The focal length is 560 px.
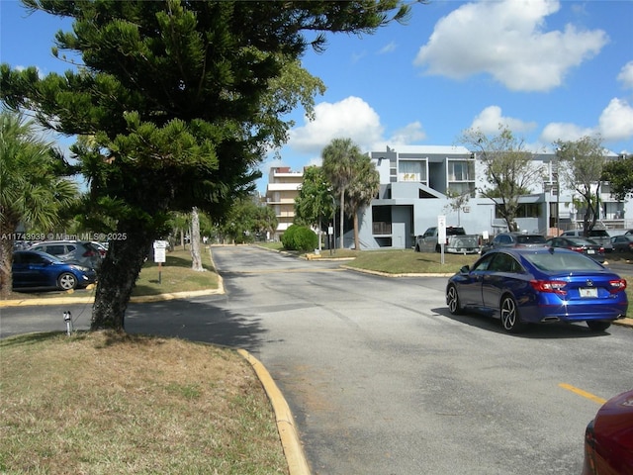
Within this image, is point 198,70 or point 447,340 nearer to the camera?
point 198,70

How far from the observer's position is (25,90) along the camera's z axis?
604 cm

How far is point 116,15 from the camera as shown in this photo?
21.0 feet

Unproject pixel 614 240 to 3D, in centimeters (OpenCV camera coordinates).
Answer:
(1902, 22, 3550)

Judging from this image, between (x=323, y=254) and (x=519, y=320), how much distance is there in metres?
38.6

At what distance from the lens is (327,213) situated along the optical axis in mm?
54188

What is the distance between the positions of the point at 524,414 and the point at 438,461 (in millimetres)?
1532

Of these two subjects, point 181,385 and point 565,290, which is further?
point 565,290

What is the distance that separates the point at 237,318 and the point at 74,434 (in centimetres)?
853

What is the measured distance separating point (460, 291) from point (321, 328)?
3221 mm

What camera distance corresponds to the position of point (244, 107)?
7129 millimetres

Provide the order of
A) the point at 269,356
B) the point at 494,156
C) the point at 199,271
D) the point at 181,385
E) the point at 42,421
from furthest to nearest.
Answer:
the point at 494,156
the point at 199,271
the point at 269,356
the point at 181,385
the point at 42,421

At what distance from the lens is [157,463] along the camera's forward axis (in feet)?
12.7

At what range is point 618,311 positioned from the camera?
30.6 ft

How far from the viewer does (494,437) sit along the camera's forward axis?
4953 mm

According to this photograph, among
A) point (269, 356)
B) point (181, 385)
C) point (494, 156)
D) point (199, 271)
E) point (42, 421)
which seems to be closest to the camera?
point (42, 421)

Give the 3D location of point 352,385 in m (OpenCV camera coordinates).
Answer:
(0.44, 1.80, 6.77)

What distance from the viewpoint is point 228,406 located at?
5371 mm

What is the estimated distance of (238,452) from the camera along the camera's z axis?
14.0 feet

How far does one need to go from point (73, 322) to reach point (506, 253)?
9.18 m

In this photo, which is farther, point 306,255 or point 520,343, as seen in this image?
point 306,255

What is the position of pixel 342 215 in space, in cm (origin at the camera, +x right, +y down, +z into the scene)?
(240, -203, 5091)

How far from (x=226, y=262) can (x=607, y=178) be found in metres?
27.4
